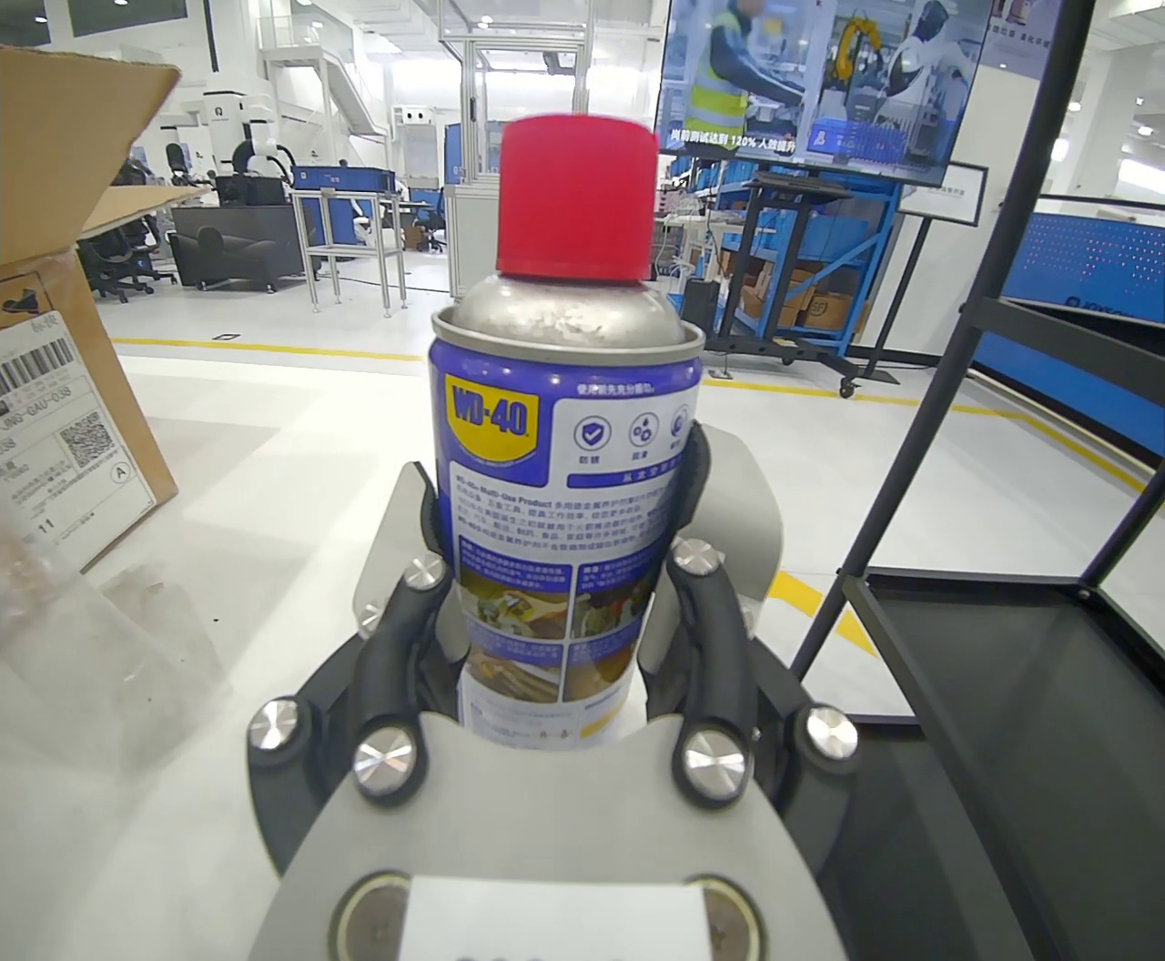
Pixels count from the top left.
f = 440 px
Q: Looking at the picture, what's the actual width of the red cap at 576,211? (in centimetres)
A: 2.9
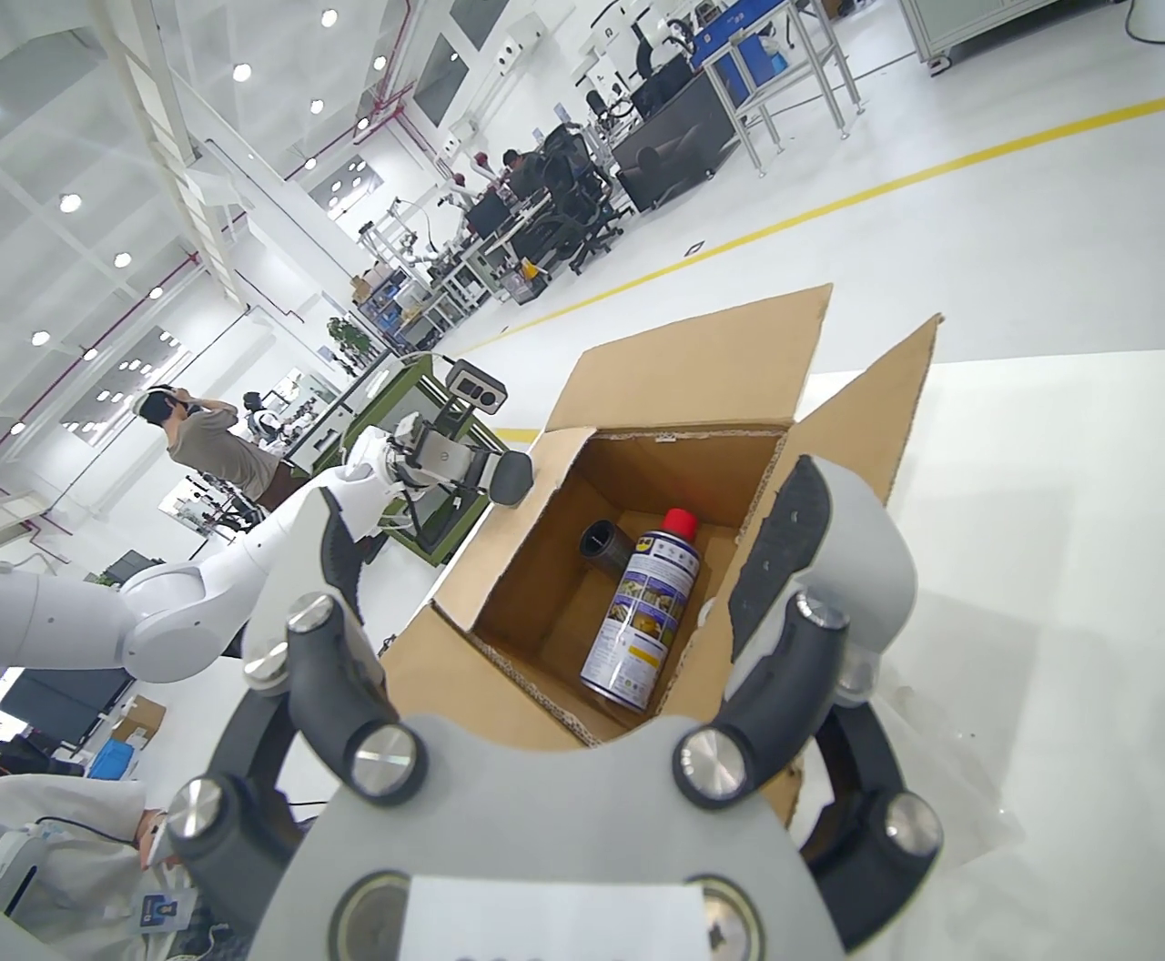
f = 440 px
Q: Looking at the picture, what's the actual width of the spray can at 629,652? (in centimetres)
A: 6.3
